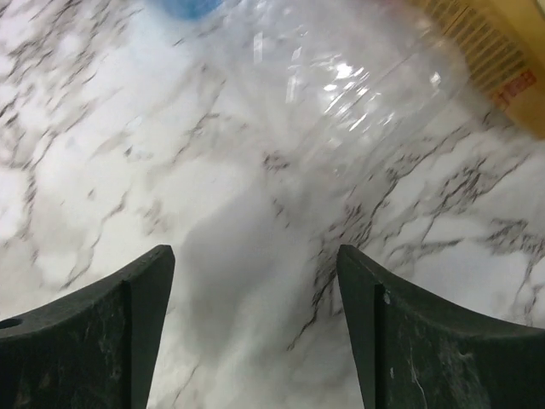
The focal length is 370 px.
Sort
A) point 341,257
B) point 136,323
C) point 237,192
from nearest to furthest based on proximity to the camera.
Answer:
point 136,323
point 341,257
point 237,192

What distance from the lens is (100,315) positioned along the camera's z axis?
0.277 ft

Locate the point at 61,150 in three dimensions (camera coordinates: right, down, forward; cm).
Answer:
(-10.1, -2.6, 17.5)

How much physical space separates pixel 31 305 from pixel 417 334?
0.17 meters

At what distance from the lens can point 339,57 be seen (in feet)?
0.53

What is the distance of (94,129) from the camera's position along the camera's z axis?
173 mm

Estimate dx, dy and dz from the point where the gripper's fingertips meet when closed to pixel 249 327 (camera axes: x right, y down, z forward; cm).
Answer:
(-0.2, 3.3, 0.9)

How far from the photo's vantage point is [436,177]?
15.3cm

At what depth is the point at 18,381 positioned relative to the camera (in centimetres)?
5.7

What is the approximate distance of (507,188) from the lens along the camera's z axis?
0.15 metres

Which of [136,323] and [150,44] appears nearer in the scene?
[136,323]

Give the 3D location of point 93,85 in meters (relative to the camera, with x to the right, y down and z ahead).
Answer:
(-0.086, -0.057, 0.175)

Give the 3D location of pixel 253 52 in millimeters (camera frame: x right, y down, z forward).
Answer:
(-9, -69, 167)

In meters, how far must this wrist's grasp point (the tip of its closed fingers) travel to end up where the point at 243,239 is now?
0.01

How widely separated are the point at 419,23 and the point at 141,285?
0.476 feet

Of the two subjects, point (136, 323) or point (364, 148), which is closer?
point (136, 323)

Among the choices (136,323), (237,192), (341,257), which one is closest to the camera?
(136,323)

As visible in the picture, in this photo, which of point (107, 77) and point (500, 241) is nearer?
point (500, 241)

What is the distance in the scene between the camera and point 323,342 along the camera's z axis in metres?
0.15

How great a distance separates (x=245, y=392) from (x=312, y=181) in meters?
0.10

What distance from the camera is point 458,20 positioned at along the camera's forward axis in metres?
0.12

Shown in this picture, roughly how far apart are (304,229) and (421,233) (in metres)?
0.05

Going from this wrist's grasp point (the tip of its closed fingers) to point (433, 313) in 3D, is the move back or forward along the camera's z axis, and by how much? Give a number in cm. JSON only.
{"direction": "back", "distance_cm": 7.0}

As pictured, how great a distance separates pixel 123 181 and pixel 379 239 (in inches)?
4.62

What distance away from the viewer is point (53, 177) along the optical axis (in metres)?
0.17

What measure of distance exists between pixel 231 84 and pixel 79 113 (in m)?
0.07

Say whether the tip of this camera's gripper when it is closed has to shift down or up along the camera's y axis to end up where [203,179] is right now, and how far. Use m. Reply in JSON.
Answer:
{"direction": "up", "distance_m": 0.031}
